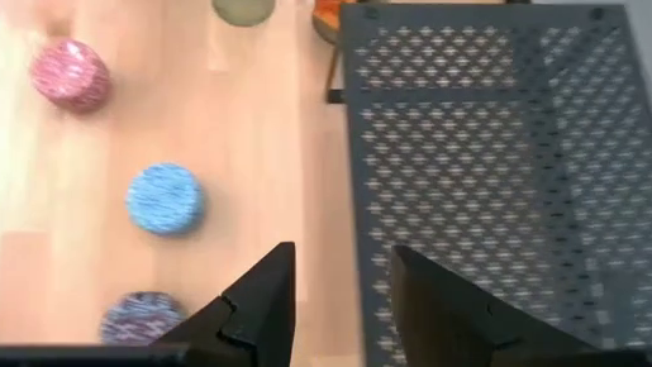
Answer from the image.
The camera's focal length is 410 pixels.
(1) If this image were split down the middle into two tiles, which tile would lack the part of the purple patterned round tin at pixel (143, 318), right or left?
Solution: right
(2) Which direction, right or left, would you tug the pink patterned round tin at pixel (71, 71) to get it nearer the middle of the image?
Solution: right
